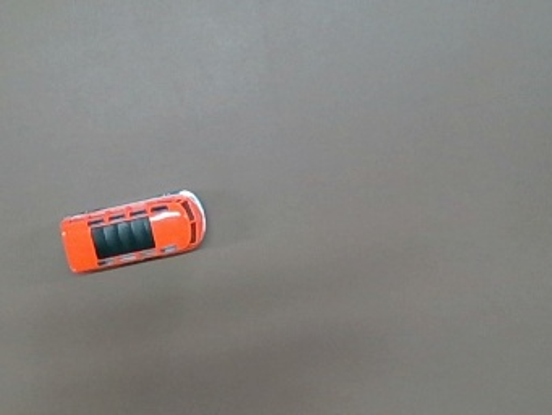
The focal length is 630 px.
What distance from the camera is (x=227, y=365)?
586 millimetres

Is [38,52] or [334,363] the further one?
[334,363]

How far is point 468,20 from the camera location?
0.578 meters

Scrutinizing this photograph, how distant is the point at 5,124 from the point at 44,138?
3.7cm

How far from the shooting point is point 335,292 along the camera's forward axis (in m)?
0.590

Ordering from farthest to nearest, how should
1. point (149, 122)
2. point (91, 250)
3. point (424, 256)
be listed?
1. point (424, 256)
2. point (149, 122)
3. point (91, 250)

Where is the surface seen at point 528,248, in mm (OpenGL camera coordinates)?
(232, -39, -604)

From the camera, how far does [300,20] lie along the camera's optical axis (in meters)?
0.562

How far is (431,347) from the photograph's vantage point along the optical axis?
60.4cm

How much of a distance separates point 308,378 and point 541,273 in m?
0.239

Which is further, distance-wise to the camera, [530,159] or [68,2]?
[530,159]

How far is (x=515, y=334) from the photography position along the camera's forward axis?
61.1cm

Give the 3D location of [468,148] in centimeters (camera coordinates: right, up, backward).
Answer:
(17.1, 5.2, -58.9)

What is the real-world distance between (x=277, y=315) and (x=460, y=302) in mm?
172

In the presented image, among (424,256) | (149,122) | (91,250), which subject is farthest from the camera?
(424,256)

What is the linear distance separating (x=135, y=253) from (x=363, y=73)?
0.255 m

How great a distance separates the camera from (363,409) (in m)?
0.604

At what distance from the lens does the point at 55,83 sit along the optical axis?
545mm

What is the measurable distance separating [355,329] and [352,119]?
0.638ft

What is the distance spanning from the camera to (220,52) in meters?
0.558

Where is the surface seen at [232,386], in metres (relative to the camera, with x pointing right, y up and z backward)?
(-0.042, -0.171, -0.589)

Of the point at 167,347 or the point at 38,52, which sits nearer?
the point at 38,52

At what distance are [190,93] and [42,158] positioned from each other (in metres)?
0.144
